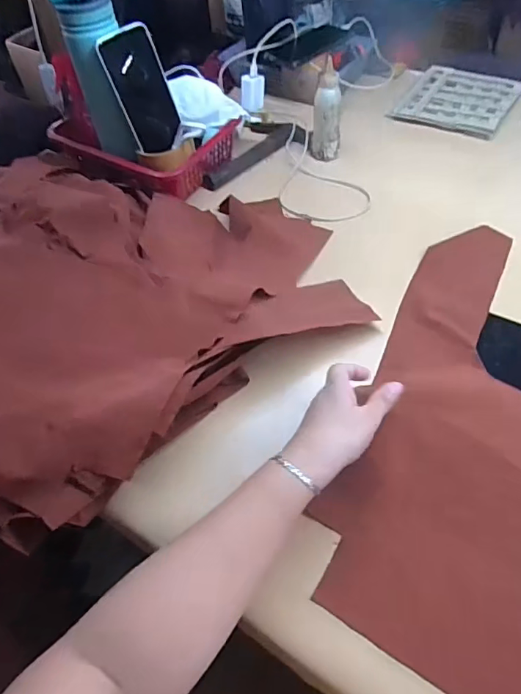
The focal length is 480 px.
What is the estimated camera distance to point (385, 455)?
0.454m

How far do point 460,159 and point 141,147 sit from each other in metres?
0.505

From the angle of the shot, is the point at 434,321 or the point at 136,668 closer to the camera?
the point at 136,668

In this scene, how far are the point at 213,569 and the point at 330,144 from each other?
0.626m

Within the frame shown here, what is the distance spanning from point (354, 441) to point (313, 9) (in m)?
1.105

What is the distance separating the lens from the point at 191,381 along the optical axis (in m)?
0.451

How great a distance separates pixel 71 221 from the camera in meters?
0.594

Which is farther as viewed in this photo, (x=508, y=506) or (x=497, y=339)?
(x=497, y=339)

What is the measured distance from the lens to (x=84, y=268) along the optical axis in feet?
1.848

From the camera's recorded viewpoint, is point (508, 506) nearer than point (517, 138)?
Yes

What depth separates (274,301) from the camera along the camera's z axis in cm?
53.6

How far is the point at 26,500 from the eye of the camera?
422mm

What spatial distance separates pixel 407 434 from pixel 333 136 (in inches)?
19.04

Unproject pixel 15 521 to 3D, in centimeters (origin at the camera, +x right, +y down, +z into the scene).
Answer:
(-22.0, 15.7, 43.2)

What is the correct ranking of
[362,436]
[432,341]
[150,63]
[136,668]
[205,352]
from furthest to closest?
[150,63]
[432,341]
[205,352]
[362,436]
[136,668]

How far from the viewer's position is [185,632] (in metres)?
0.318

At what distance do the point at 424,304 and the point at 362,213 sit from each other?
0.186 m

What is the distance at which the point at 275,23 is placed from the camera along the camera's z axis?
809 millimetres

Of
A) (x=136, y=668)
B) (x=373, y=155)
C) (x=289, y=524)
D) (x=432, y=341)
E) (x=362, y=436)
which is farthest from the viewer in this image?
(x=373, y=155)

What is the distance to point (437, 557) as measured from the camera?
1.362ft

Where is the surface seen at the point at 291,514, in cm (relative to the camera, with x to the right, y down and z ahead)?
(2.4, 12.7, 36.6)

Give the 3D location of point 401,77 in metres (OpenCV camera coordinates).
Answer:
(0.248, -0.473, 0.845)

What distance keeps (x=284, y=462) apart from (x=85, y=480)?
0.183 meters
